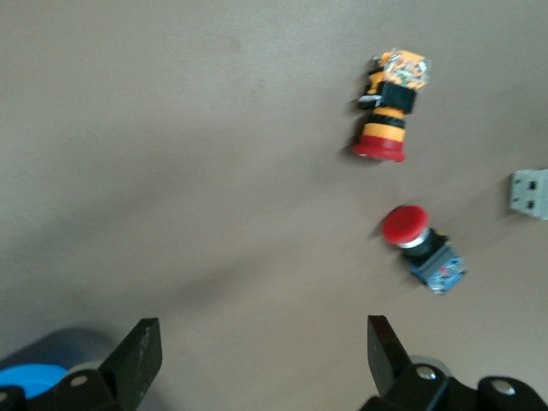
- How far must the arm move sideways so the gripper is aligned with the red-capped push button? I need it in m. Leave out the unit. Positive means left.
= -0.120
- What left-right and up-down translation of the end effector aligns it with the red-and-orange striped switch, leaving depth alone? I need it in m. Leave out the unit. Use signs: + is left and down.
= (-0.084, -0.106)
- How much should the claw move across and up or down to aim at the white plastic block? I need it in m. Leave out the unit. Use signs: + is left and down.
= (-0.229, -0.045)
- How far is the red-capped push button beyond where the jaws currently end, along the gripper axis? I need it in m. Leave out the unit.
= 0.117
